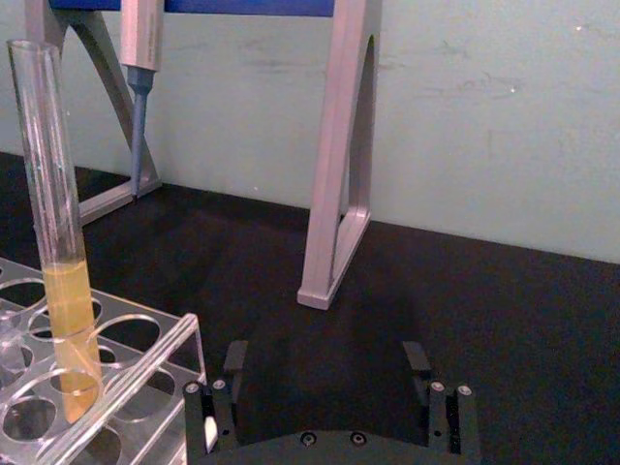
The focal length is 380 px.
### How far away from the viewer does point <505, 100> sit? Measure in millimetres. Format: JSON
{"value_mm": 352}

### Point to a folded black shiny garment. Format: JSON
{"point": null}

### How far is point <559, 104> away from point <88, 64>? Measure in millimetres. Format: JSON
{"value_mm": 536}

